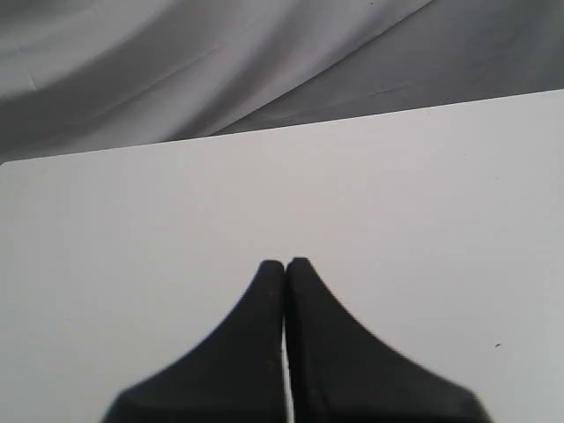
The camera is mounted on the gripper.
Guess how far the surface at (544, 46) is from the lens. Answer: Depth: 1.067 m.
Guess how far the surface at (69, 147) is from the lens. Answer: Depth: 1.142 m.
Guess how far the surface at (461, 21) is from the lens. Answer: Depth: 1.044 m.
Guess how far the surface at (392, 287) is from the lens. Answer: Depth: 0.369 m.
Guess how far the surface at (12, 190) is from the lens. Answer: Depth: 0.661 m.
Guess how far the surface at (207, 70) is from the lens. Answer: Depth: 1.082 m.
